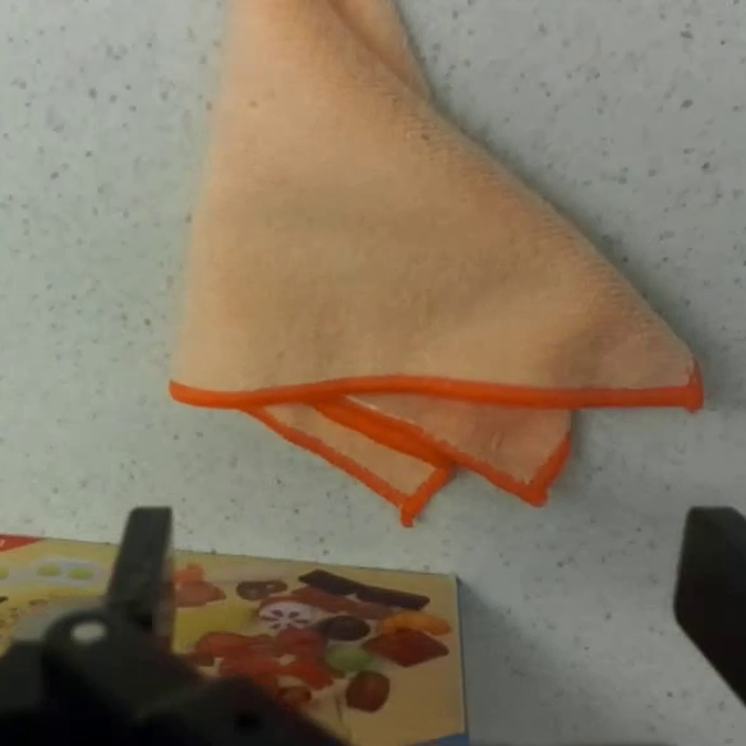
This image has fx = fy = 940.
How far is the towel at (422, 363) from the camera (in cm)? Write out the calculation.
Actual span ≈ 15.7 cm
Edge pixels: (215, 107), (536, 503)
Apparent span = √((536 - 215)² + (503 - 107)²) = 510 px
Depth = focal length × actual span / apparent span = 940 × 15.7 / 510 = 28.9 cm
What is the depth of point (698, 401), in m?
0.262
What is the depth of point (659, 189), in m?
0.262
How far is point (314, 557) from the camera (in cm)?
35.1
